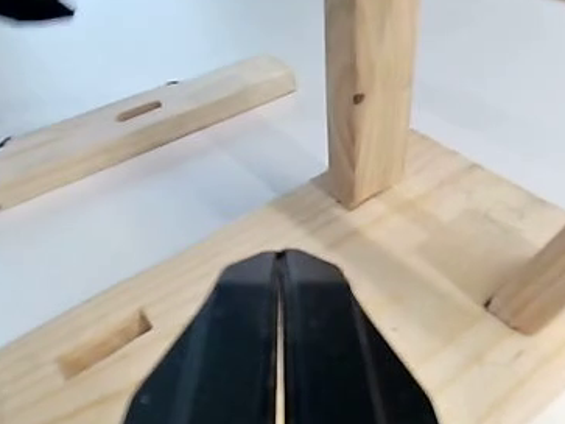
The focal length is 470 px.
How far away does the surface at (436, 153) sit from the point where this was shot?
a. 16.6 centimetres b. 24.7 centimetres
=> b. 24.7 centimetres
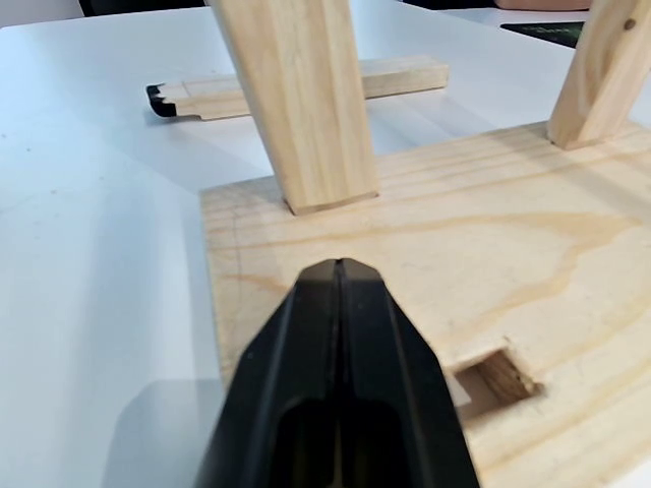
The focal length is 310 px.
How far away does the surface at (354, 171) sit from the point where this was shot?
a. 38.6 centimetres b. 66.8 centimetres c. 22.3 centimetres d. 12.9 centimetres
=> d. 12.9 centimetres
